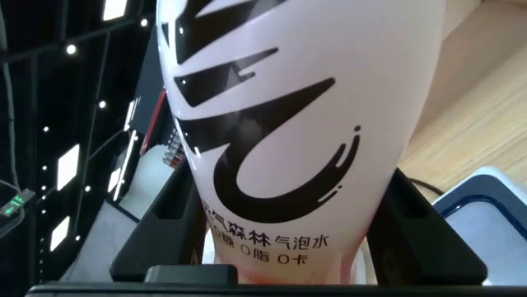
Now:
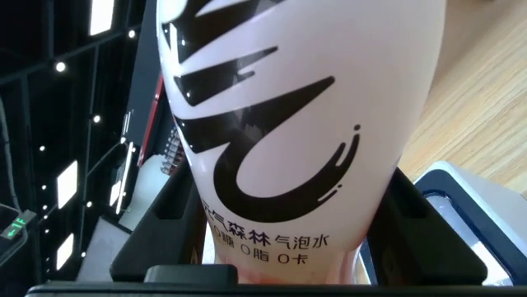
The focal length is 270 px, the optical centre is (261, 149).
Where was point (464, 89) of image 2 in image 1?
[498, 97]
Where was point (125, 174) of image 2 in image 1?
[126, 162]
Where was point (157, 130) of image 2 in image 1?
[163, 120]
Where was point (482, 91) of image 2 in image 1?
[520, 100]
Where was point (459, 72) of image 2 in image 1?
[494, 79]
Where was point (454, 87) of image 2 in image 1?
[487, 95]
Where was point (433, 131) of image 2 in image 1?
[462, 138]
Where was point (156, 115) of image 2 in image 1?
[162, 106]
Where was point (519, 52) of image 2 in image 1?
out of view
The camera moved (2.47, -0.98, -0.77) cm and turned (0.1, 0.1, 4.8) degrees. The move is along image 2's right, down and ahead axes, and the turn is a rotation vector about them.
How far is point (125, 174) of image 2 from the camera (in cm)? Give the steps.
In image 1: (126, 162)
Lens distortion: small
Without the rotation = (126, 162) rotated by (-0.1, -0.1, -4.8) degrees = (127, 174)
Shift in x = 127 - 125 = 2 px, too small to triangulate
Estimated depth ≈ 343.7 cm
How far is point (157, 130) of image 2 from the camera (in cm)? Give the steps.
In image 1: (163, 120)
Lens distortion: small
Without the rotation = (163, 120) rotated by (-0.1, -0.1, -4.8) degrees = (160, 129)
Shift in x = 160 - 157 = 3 px, too small to triangulate
Estimated depth ≈ 183.5 cm
